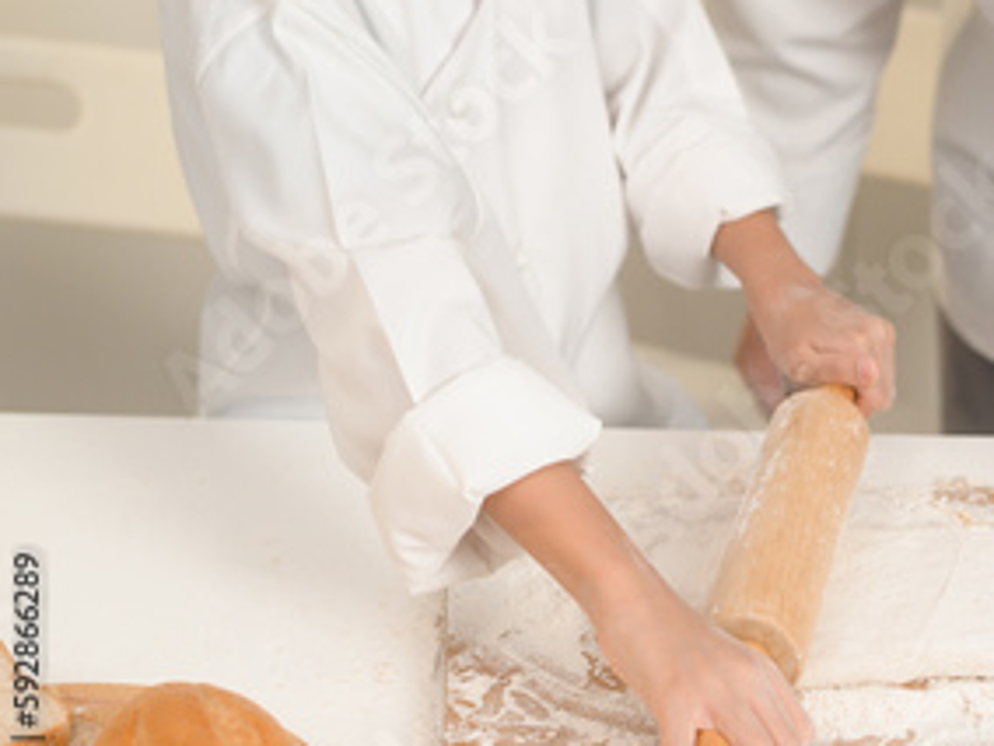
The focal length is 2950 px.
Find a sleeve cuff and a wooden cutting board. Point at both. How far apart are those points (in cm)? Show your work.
Sleeve cuff: pixel (467, 467), depth ~ 124.9 cm
Wooden cutting board: pixel (929, 730), depth ~ 125.1 cm
Difference in the image plane ~ 22.5 cm
Depth difference = 125.1 - 124.9 = 0.2 cm
Distance = sqrt(difference in the image plane**2 + depth difference**2) = sqrt(22.5**2 + 0.2**2) = 22.5 cm
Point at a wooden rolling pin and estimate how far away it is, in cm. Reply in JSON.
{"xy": [785, 544], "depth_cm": 127.5}
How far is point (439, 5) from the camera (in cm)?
140.4
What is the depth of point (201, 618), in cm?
133.4
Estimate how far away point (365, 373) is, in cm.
127.9
